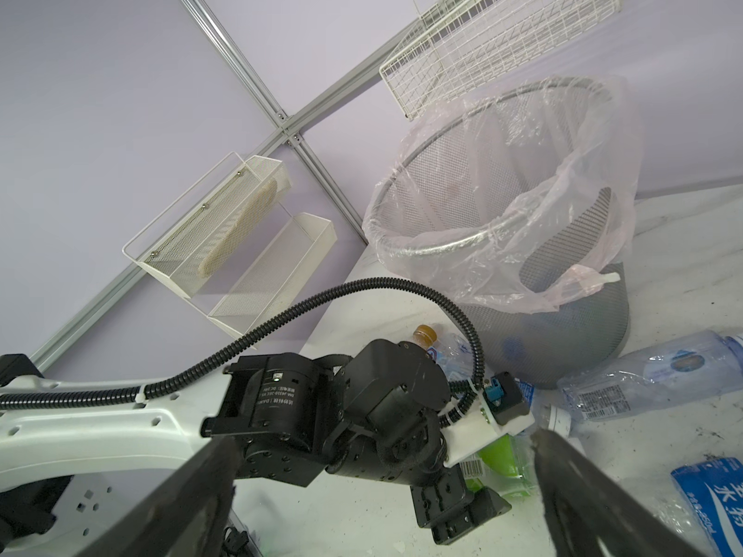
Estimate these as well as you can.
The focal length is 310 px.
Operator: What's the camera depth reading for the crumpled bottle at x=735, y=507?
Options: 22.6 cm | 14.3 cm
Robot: 22.6 cm
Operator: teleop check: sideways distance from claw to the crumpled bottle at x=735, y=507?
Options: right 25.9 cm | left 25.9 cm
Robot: right 25.9 cm
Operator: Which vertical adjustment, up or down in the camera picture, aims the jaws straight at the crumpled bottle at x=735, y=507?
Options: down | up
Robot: down
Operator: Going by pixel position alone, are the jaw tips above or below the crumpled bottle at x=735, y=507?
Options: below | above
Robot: above
